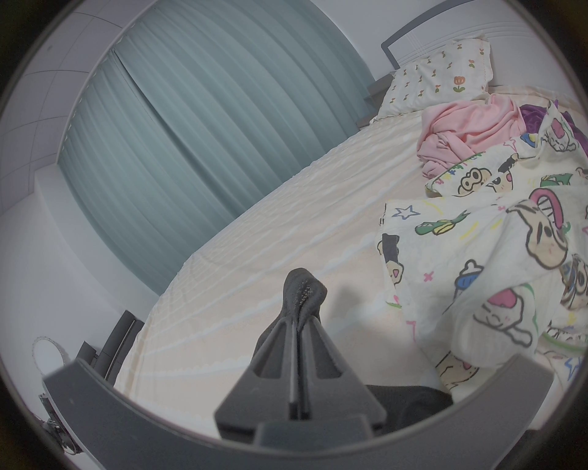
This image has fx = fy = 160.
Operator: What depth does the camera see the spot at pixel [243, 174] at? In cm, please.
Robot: 115.9
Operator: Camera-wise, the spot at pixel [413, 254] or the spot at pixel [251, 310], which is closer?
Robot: spot at pixel [413, 254]
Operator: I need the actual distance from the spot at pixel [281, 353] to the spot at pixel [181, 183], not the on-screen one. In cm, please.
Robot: 151.1
